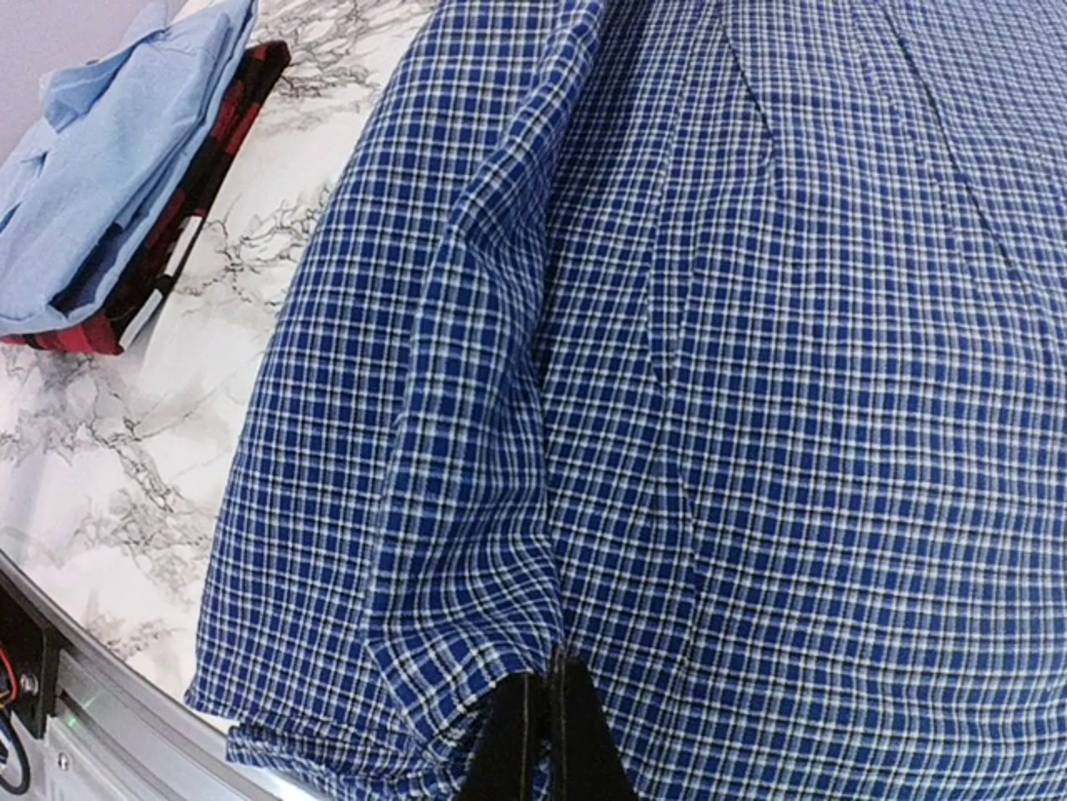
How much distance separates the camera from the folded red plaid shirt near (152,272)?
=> about 24.7 centimeters
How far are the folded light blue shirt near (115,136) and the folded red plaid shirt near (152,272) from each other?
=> about 8.4 centimeters
